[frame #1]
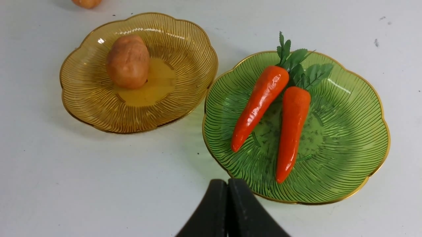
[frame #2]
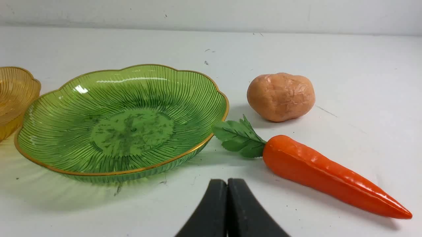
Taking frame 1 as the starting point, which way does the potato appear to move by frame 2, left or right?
right

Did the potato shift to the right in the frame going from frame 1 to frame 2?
yes

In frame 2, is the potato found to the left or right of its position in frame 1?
right

